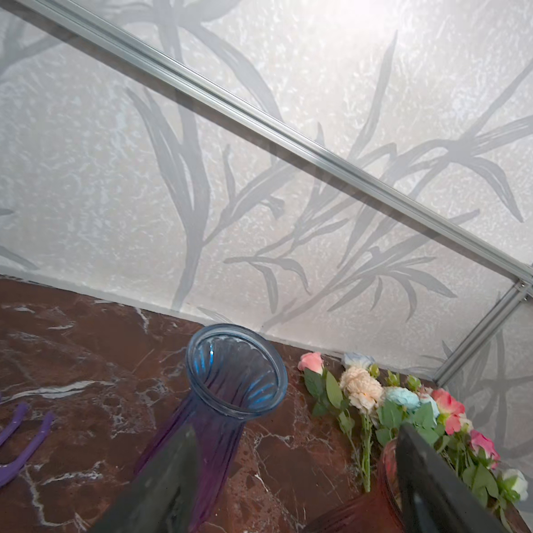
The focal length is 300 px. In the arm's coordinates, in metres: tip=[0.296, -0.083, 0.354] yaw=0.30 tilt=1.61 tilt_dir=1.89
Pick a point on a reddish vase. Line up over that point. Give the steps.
Reddish vase: pixel (367, 519)
Where the gripper would land: below the image
Error right in the image ≈ 0.177 m
Error up in the image ≈ 0.108 m
Image right, in the arm's axes = (cos(yaw), sin(yaw)) = (cos(0.30), sin(0.30)) = (0.955, 0.296)
Image up, in the arm's axes = (-sin(yaw), cos(yaw)) = (-0.296, 0.955)
Move = error right × image right + error up × image up = 0.177 × (0.955, 0.296) + 0.108 × (-0.296, 0.955) = (0.137, 0.156) m
New position = tip + move = (0.296, -0.083) + (0.137, 0.156) = (0.433, 0.073) m
Distance to move = √(0.137² + 0.156²) = 0.208 m
Already lined up (within 0.02 m)? 0.208 ≥ 0.02, so no
